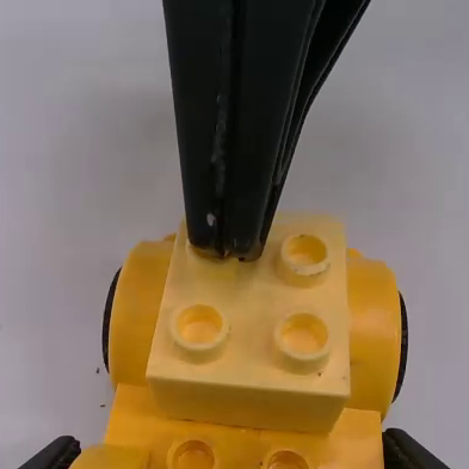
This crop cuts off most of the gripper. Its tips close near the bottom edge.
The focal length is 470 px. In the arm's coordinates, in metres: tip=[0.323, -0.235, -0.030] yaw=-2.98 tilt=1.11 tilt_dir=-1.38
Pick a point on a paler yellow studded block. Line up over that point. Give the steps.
Paler yellow studded block: pixel (251, 364)
Where the gripper would land: (227, 459)
Gap right in the image ~ 0.006 m
Gap up in the image ~ 0.004 m
Image right, in the arm's axes = (cos(yaw), sin(yaw)) = (cos(-2.98), sin(-2.98)) = (-0.987, -0.161)
Image up, in the arm's axes = (-sin(yaw), cos(yaw)) = (0.161, -0.987)
Move = gap right * image right + gap up * image up = 0.006 * (-0.987, -0.161) + 0.004 * (0.161, -0.987) = (-0.005, -0.005) m
Goal = tip + move = (0.323, -0.235) + (-0.005, -0.005) = (0.318, -0.240) m
Distance to move = sqrt((-0.005)**2 + (-0.005)**2) = 0.007 m
Lined up already (within 0.02 m)? 0.007 < 0.02, so yes
